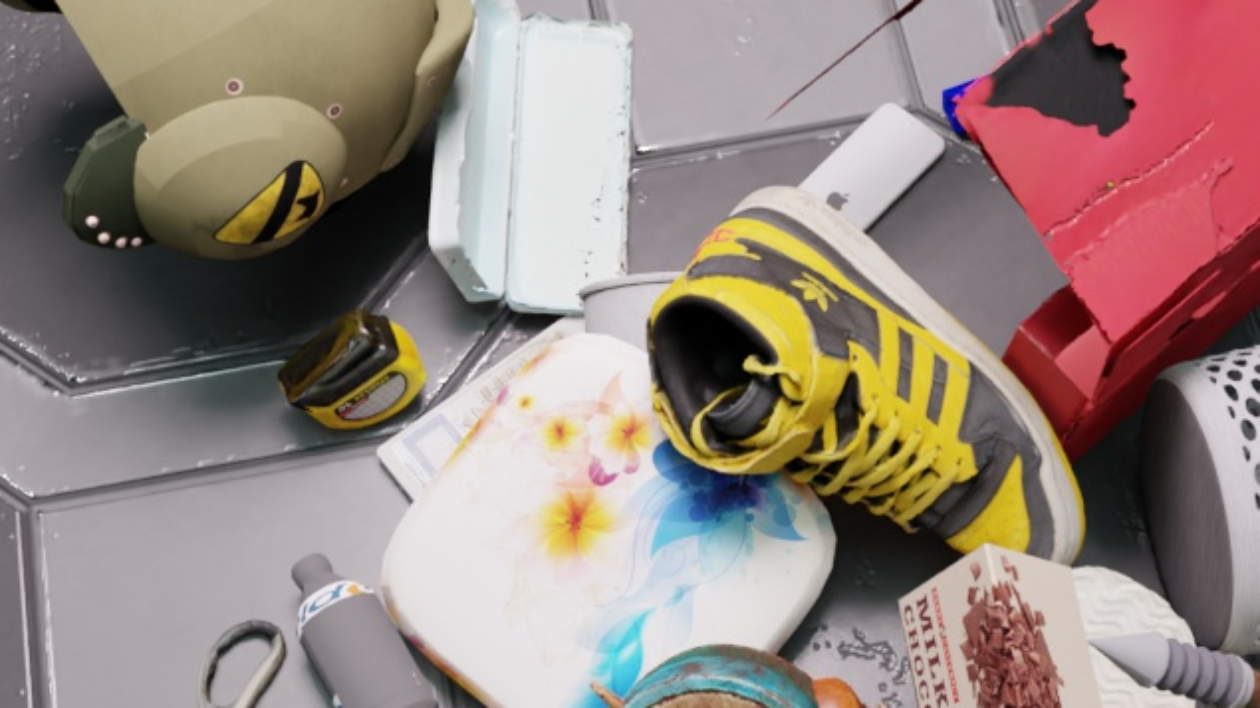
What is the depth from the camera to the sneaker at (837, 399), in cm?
85.5
